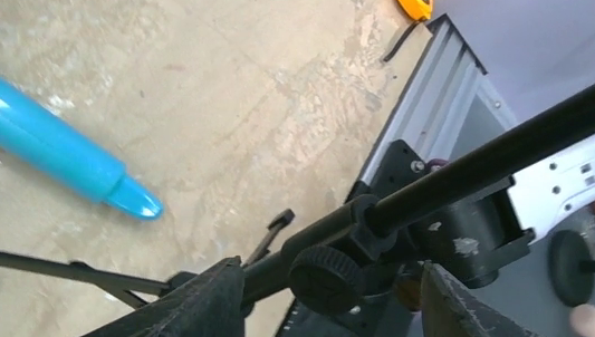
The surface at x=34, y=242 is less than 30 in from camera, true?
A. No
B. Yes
B. Yes
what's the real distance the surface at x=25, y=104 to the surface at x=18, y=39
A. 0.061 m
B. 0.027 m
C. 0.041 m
A. 0.061 m
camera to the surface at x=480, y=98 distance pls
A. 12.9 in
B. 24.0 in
B. 24.0 in
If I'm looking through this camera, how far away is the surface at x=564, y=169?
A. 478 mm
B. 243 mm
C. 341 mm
C. 341 mm
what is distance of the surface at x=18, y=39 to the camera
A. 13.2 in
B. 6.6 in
A. 13.2 in
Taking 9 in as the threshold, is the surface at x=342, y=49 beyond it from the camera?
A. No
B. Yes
B. Yes
